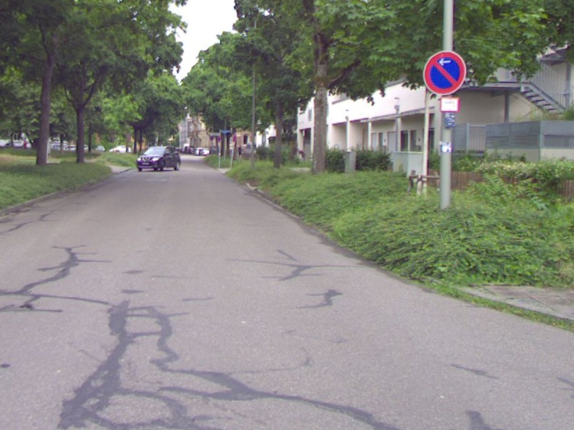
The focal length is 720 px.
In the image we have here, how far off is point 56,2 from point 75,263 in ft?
45.2

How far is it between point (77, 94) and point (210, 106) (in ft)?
87.2

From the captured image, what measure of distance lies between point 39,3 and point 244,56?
15415 mm

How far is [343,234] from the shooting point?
13121 mm

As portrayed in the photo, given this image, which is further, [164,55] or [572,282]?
[164,55]

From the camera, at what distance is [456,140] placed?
3422 centimetres

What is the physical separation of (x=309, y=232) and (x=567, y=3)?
12391 millimetres

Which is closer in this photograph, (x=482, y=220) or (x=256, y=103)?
(x=482, y=220)

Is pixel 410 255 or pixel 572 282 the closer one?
pixel 572 282

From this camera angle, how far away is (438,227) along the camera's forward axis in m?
10.2

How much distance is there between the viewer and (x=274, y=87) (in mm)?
37408

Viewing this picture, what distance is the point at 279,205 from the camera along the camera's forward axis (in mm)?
20711

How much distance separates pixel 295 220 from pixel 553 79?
2406 centimetres

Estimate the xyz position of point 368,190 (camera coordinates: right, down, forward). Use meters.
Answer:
(1.67, -0.52, 16.25)

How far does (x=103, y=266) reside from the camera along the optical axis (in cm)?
865

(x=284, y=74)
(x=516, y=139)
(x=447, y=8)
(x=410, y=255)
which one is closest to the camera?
(x=410, y=255)

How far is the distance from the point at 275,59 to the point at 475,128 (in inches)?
384

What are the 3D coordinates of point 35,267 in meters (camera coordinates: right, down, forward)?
(-3.01, 0.63, 8.37)

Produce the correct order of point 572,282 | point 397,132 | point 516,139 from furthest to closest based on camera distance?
point 397,132
point 516,139
point 572,282

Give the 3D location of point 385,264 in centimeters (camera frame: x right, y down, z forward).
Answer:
(128, 63, 1043)

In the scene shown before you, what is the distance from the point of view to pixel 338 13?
14.0 meters

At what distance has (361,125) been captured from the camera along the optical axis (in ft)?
181

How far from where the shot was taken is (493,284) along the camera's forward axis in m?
8.84
